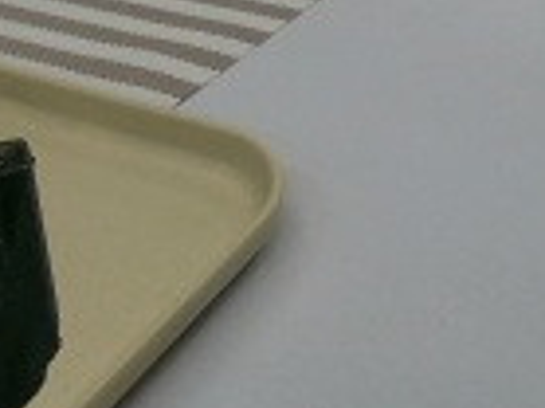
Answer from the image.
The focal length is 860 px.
Say the depth of the spot at pixel x=343, y=162. Use cm. -> Approx. 26.2 cm
Which is closer: the spot at pixel x=17, y=386, the spot at pixel x=492, y=186? -> The spot at pixel x=17, y=386
How far does the spot at pixel x=323, y=406 lie from the point of view of this shot (cm)? -> Approx. 18.9 cm
Tell me the distance from the viewpoint to the spot at pixel x=174, y=186. Use cm. -> Approx. 25.3 cm
Of the spot at pixel x=5, y=402 and the spot at pixel x=221, y=280, which is a longer way from the camera? -> The spot at pixel x=221, y=280
